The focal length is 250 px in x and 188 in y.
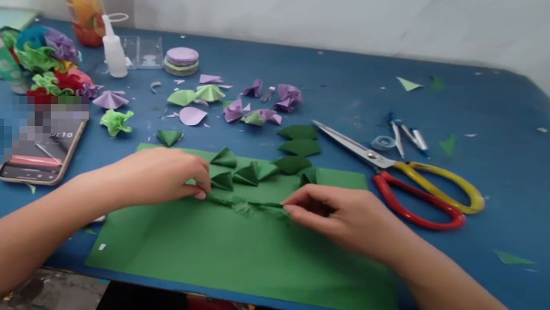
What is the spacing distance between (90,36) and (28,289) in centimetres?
108.4

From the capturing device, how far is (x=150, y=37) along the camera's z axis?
48.7 centimetres

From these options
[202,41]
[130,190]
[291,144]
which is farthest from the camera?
[202,41]

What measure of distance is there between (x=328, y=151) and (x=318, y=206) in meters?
0.133

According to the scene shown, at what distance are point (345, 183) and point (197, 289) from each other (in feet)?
0.808

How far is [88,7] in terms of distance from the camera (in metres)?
0.381

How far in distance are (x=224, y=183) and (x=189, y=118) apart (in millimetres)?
144

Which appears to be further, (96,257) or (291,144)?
(291,144)

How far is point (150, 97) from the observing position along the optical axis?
0.377m

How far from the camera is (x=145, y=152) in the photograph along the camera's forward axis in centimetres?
21.6

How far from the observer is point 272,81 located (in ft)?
1.587

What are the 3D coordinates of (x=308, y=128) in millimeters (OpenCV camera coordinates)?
(42, -47, 418)

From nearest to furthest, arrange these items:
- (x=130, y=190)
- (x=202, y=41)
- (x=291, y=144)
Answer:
(x=130, y=190) < (x=291, y=144) < (x=202, y=41)

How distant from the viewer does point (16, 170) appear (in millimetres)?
215

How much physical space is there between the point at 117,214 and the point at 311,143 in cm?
28.1

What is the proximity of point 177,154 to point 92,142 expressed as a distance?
0.164m

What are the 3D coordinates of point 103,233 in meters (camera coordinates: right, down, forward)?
(-0.168, 0.106, 0.213)

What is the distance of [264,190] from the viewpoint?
1.051ft

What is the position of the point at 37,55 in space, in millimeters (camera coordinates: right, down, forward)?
(-310, -186, 286)

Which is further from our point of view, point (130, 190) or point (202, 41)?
point (202, 41)

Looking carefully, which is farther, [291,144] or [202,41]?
[202,41]

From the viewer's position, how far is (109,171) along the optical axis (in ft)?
0.589

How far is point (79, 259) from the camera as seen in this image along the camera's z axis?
186 millimetres
